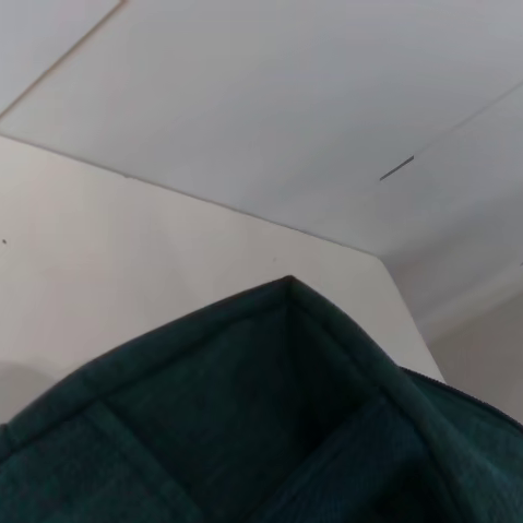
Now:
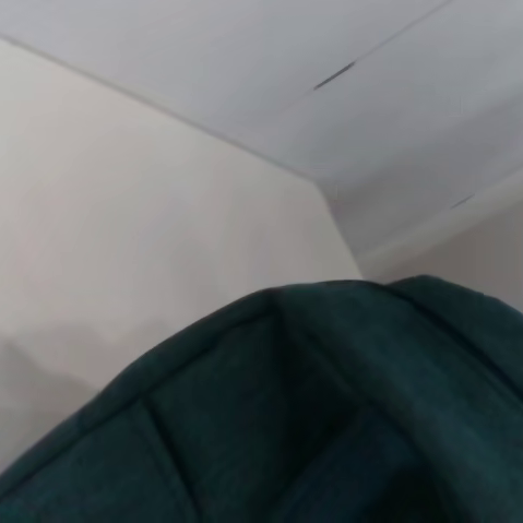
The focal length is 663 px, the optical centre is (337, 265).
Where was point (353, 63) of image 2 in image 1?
[409, 160]
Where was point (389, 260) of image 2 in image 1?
[452, 319]
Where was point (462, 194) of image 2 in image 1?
[522, 257]
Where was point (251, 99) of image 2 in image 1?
[320, 196]
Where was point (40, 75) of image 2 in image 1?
[150, 197]
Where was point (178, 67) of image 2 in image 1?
[259, 177]
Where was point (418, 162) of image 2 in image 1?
[476, 232]
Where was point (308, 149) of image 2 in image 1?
[371, 229]
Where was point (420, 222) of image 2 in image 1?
[482, 284]
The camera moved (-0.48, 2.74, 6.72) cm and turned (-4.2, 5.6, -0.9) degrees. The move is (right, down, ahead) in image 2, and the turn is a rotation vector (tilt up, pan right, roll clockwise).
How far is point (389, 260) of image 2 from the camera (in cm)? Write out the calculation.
Same point in image 1: (452, 319)
Lens distortion: small
With the camera's turn undone = (452, 319) rotated by (4.2, -5.6, 0.9) degrees = (385, 271)
Shift in y = 271 - 260 = 11 px
Pixels from centre = 271 - 265 = 6 px
Depth = (focal length * move down - pixels from centre * move ahead) / shift = (663 * 2.74 - 6 * 6.72) / 11 = (1816.62 - 40.32) / 11 = 1776.3 / 11 = 161.5 cm
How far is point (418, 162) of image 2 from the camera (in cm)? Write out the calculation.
Same point in image 1: (476, 232)
Lens distortion: small
With the camera's turn undone = (476, 232) rotated by (4.2, -5.6, 0.9) degrees = (411, 186)
Shift in y = 186 - 162 = 24 px
Pixels from centre = 186 - 265 = -79 px
Depth = (focal length * move down - pixels from centre * move ahead) / shift = (663 * 2.74 - (-79) * 6.72) / 24 = (1816.62 - (-530.88)) / 24 = 2347.5 / 24 = 97.8 cm
